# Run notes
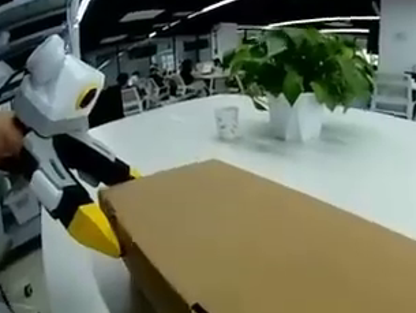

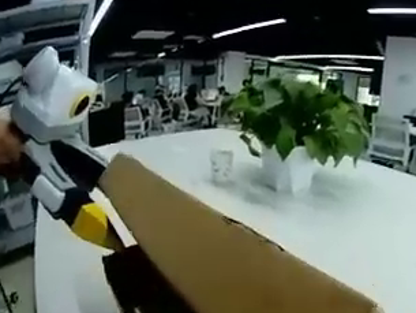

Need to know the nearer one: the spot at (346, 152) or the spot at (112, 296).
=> the spot at (112, 296)
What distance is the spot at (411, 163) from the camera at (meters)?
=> about 2.782 m
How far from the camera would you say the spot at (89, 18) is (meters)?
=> about 1.925 m
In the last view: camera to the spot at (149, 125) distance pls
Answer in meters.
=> about 5.321 m
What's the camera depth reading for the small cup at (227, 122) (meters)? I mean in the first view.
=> about 0.800 m
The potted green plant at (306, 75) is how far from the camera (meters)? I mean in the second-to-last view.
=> about 0.615 m
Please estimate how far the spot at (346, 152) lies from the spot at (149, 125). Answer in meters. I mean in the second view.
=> about 4.932 m
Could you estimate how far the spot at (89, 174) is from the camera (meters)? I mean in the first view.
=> about 0.306 m
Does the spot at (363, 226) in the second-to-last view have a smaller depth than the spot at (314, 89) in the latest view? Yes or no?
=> yes
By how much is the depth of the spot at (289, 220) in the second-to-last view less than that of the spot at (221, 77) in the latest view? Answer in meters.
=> 6.410 m
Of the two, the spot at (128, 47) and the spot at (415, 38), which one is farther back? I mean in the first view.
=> the spot at (128, 47)
